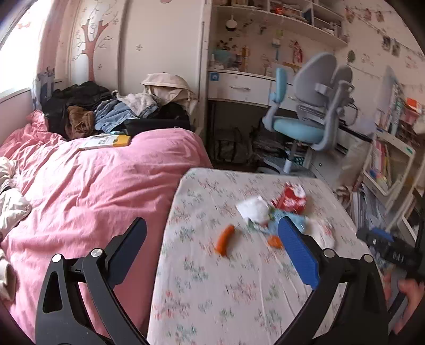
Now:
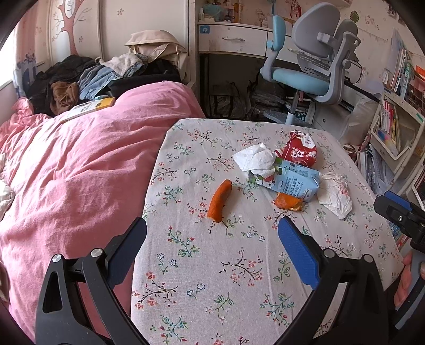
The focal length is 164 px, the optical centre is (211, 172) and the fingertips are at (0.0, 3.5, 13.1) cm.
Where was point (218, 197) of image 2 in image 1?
[223, 237]
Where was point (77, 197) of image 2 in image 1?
[105, 227]
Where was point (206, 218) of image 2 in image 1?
[213, 253]
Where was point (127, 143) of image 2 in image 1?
[148, 186]
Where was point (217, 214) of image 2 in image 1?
[222, 250]
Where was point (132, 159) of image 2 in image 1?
[152, 201]
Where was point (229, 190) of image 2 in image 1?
[232, 233]
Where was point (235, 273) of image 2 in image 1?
[236, 294]
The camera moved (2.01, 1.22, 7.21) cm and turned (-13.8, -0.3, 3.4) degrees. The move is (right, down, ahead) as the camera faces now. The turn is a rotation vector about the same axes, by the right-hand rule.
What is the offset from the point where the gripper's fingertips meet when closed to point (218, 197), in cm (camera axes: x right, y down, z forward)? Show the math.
Same point in image 1: (223, 237)
Lens distortion: small
Without the rotation = (223, 237) rotated by (13.8, 0.3, -3.4) degrees = (226, 194)
Shift in x = 226 - 218 = 8 px, too small to triangulate
Depth by eye ≈ 23.4 cm
Right of the camera = (x - centre x) × depth / focal length = (218 - 211) × 23.4 / 164 = 1.0 cm
Down from the camera = (y - centre y) × depth / focal length = (197 - 172) × 23.4 / 164 = 3.6 cm
Offset = (right, down, depth) - fingertips = (1.0, 3.6, 23.4) - (0.0, 3.5, 13.1) = (1.0, 0.1, 10.3) cm
Between the fingers? no
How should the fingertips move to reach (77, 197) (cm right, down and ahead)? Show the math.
Same point in image 1: (105, 227)
Lens distortion: too large to triangulate
Depth by eye ≈ 19.0 cm
Right of the camera ≈ -20.8 cm
Down from the camera ≈ 3.9 cm
Offset = (right, down, depth) - fingertips = (-20.8, 3.9, 19.0) - (0.0, 3.5, 13.1) = (-20.8, 0.4, 5.9) cm
Between the fingers? no
